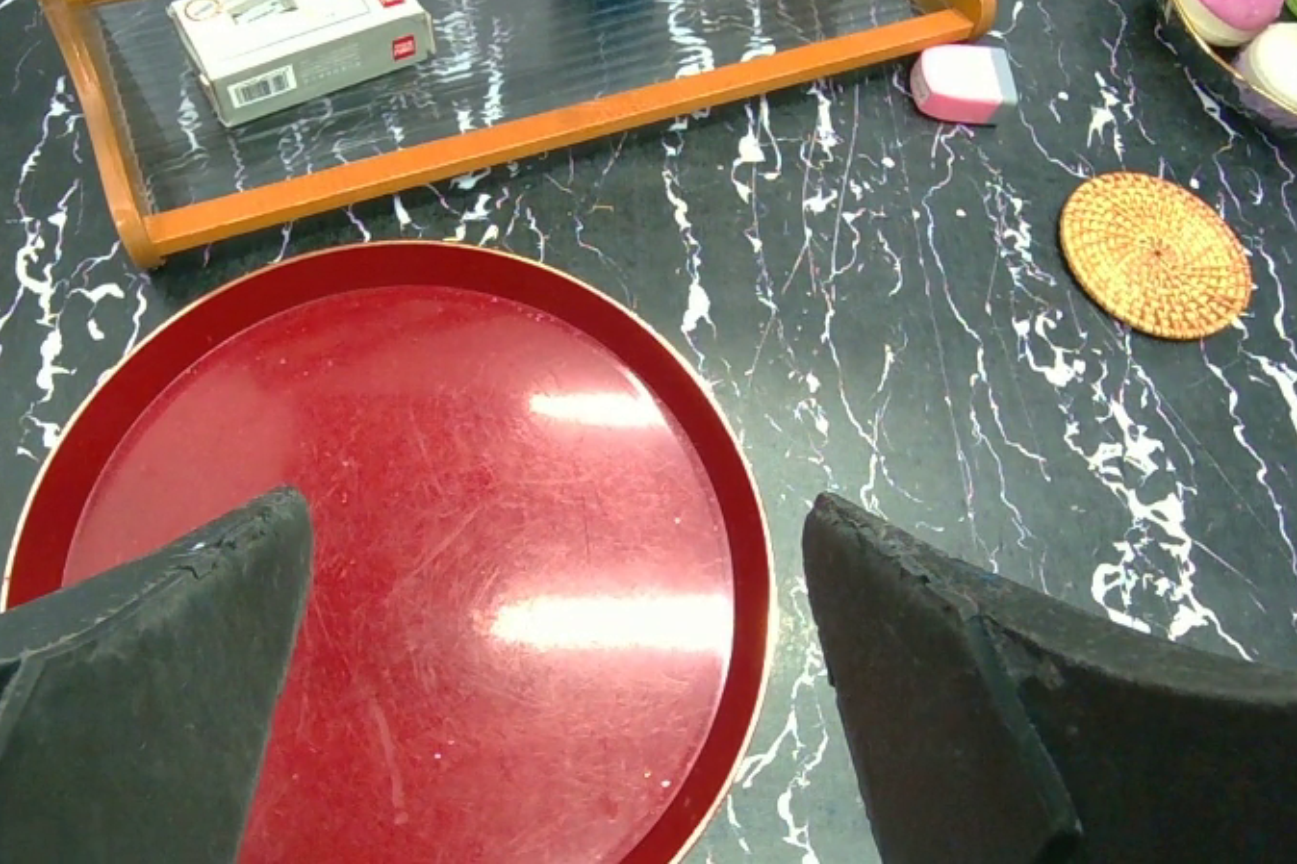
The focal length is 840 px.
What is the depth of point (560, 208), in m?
0.434
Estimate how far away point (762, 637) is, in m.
0.336
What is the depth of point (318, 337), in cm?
38.9
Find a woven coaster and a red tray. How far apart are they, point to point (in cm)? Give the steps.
Woven coaster: pixel (1151, 249), depth ≈ 45.5 cm
Red tray: pixel (518, 709), depth ≈ 33.4 cm
Gap in the image plane ≈ 40.1 cm
Depth gap = 45.5 - 33.4 = 12.1 cm
Distance = sqrt(gap in the image plane^2 + depth gap^2) = sqrt(40.1^2 + 12.1^2) = 41.9 cm
